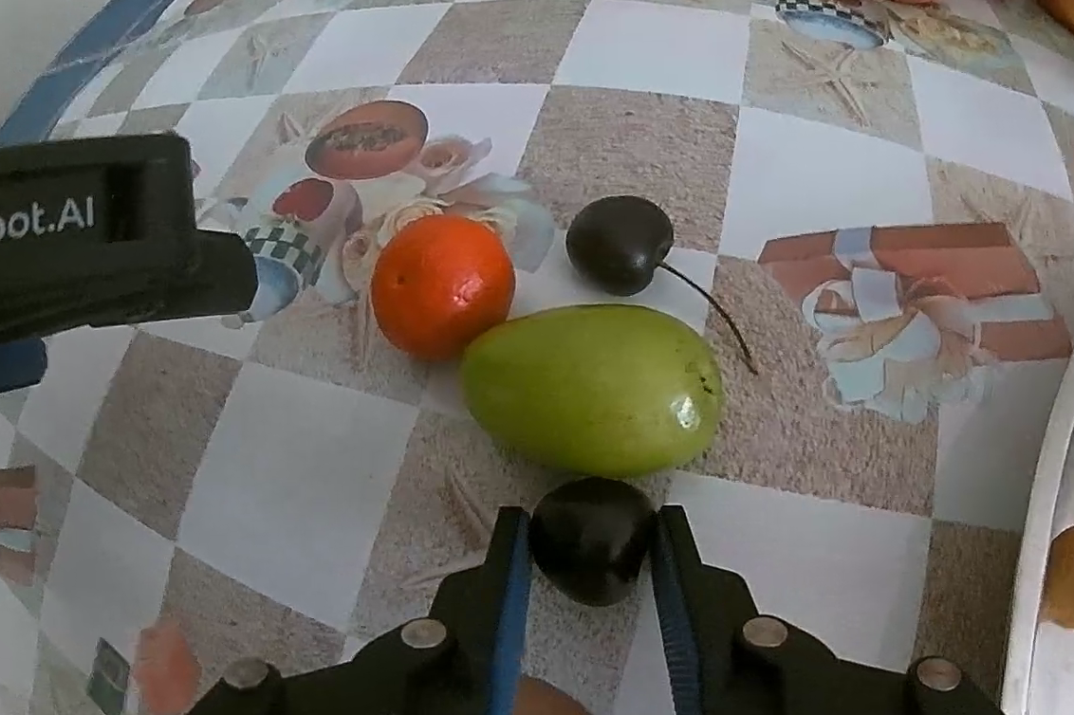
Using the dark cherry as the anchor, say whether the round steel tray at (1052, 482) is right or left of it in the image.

Right.

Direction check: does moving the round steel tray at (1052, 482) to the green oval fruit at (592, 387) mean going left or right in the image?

Left.

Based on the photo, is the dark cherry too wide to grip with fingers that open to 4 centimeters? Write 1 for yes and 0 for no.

0

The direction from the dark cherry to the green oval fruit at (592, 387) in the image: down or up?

Up.

